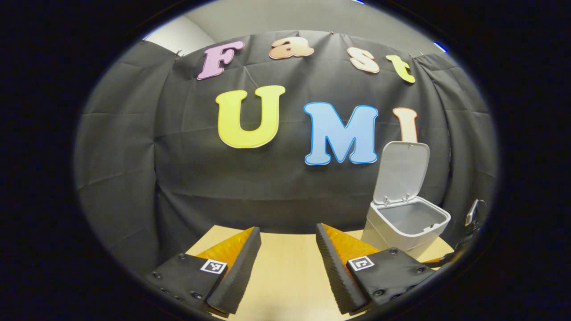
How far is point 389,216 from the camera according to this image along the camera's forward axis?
35.4 cm

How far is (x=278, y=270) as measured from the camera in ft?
1.29

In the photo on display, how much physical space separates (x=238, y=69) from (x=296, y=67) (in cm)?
34.6

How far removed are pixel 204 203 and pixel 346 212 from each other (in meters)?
0.83

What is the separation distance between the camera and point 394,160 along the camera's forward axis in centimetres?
32.7

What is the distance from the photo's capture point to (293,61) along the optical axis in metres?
0.63

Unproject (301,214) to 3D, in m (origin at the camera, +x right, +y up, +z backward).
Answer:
(0.093, -0.307, -0.714)

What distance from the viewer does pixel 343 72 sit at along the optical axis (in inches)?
24.60

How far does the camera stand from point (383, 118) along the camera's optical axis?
2.102ft

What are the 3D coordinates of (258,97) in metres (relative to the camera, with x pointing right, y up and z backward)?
(-0.138, 0.393, -0.666)

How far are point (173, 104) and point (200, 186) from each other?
0.69m

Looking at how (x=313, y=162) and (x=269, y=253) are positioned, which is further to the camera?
(x=313, y=162)

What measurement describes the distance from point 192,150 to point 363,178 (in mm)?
969

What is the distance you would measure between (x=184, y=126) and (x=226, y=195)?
0.54 metres

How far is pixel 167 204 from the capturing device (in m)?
0.73

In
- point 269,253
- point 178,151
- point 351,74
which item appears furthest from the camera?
point 178,151

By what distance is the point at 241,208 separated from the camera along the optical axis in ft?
2.39

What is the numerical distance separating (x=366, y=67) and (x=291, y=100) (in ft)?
2.01

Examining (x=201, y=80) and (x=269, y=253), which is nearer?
(x=269, y=253)

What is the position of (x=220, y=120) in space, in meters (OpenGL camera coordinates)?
(-0.344, 0.264, -0.679)

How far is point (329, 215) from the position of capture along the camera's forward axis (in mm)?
707

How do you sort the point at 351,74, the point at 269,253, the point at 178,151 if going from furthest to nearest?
the point at 178,151
the point at 351,74
the point at 269,253

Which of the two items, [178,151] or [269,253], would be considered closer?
[269,253]
